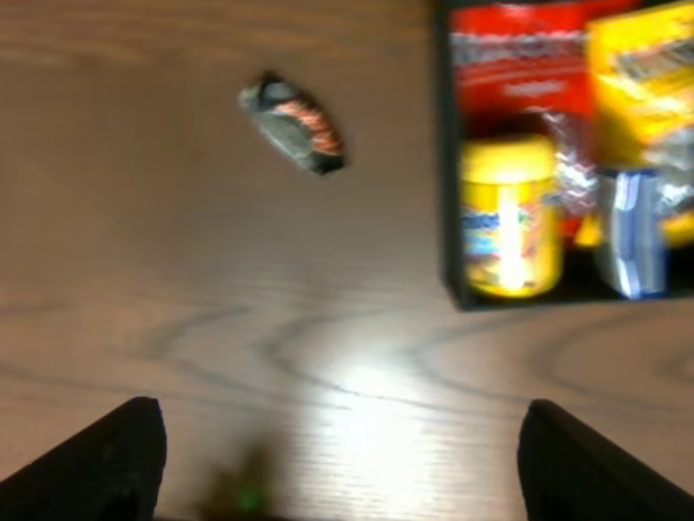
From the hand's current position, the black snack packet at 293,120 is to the left.
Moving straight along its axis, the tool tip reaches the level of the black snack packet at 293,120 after 0.277 metres.
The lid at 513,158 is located 0.224 metres from the end effector's fingertips.
